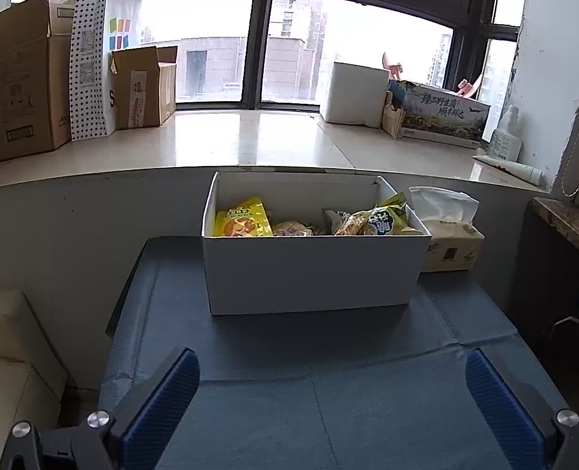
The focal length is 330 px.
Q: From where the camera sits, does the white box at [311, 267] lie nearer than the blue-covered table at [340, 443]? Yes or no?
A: no
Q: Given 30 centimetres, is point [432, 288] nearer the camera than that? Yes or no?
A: no
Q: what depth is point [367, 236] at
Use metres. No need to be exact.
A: Its depth is about 0.38 metres.
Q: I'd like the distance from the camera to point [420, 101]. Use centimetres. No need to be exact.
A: Approximately 79 centimetres.
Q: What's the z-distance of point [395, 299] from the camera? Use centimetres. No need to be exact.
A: Maybe 45 centimetres.
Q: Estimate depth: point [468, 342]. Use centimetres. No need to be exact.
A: 39 centimetres.
